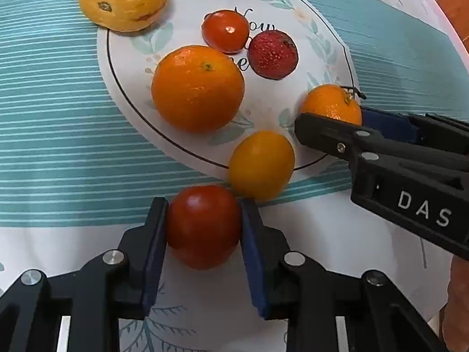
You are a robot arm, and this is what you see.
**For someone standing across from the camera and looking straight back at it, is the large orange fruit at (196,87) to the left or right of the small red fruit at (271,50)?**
right

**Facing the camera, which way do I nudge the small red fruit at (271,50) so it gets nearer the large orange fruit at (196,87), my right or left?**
right

